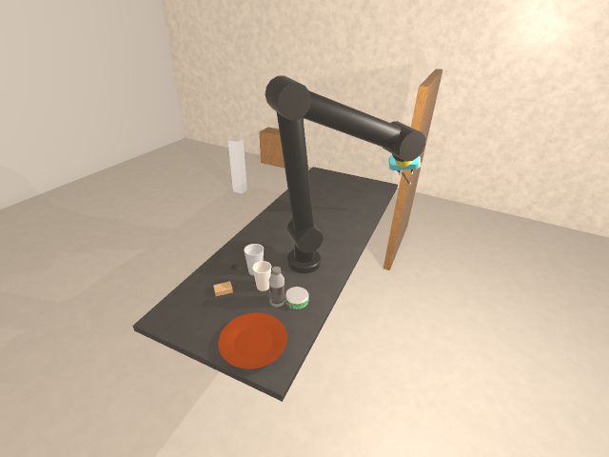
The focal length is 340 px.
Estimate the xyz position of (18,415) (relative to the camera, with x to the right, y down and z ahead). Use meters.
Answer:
(-1.261, 0.825, 1.514)

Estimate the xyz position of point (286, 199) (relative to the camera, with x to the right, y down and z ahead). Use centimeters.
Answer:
(-9.7, -15.9, 188.2)

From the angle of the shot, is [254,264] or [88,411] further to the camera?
[88,411]

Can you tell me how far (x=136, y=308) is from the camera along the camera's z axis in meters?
2.05

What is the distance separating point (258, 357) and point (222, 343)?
0.12 metres

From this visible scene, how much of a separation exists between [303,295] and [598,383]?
163.8 centimetres

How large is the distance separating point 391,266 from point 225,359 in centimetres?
164.7

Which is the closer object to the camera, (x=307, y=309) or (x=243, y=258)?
(x=307, y=309)

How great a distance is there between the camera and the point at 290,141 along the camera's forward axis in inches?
42.46

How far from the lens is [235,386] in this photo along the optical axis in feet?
5.43

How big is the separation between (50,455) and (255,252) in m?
1.17

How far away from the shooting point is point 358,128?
1.09m

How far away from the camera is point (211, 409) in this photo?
1556mm

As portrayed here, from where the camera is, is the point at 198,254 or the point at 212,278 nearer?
the point at 212,278

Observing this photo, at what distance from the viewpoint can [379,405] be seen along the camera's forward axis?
1.59 meters

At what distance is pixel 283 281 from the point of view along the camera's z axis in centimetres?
117.4

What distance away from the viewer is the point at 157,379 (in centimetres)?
167.3
